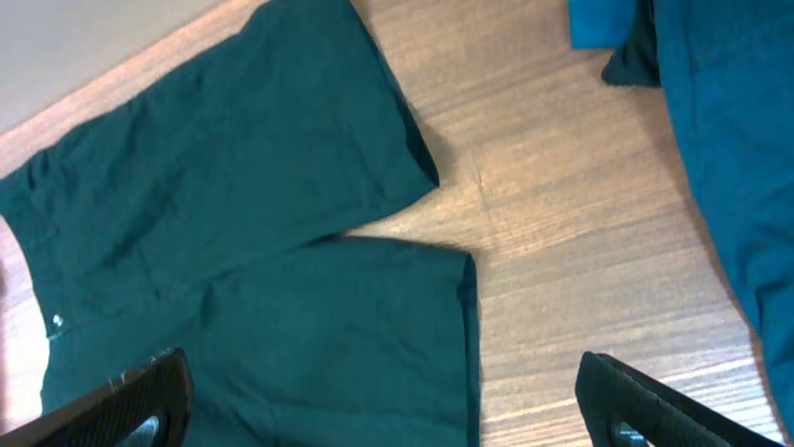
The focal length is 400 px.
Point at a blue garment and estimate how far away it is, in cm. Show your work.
Pixel: (599, 29)
Opposite edges: (570, 24), (630, 24)
Span in pixels = 630 − 570 = 60 px
Actual span ≈ 4.6 cm
Depth = focal length × actual span / span in pixels = 400 × 4.6 / 60 = 30.7 cm
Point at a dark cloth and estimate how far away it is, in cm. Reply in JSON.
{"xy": [180, 209], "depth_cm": 44.5}
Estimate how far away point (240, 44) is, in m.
0.437
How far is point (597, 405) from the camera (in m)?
0.088
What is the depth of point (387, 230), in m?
0.377
